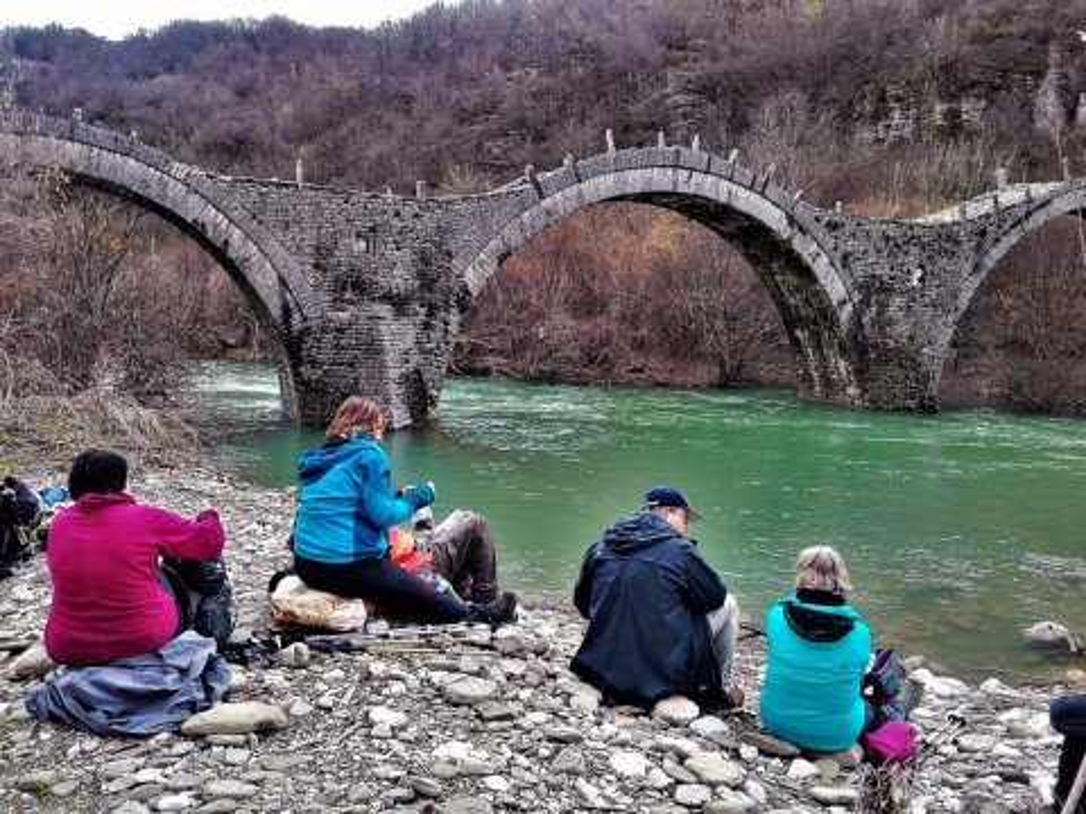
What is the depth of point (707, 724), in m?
3.936
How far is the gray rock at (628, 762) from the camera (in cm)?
349.4
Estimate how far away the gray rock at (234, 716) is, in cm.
347.1
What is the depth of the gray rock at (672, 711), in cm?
398.1
